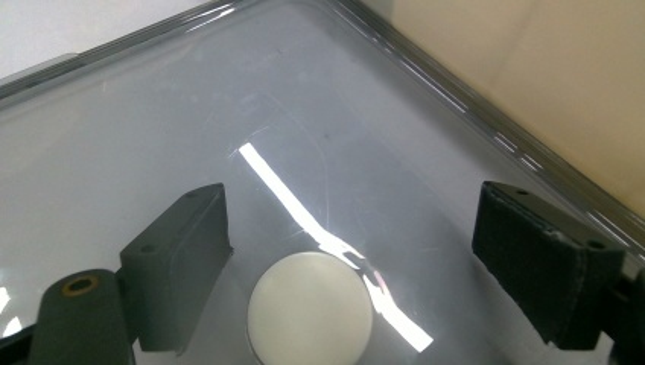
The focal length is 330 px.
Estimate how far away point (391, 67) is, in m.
0.148
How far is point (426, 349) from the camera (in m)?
0.093
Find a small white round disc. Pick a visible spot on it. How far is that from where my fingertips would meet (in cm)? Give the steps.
Where the fingertips would meet: pixel (348, 207), depth: about 11.2 cm
Small white round disc: pixel (309, 306), depth: about 9.5 cm
Ahead = object depth - fingertip depth = 9.5 - 11.2 = -1.7 cm
Right of the fingertips: about -1.2 cm
Down from the fingertips: about 2.7 cm
Distance = sqrt(ahead^2 + right^2 + down^2) = sqrt((-1.7)^2 + (-1.2)^2 + 2.7^2) = 3.4 cm
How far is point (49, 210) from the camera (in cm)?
11.5
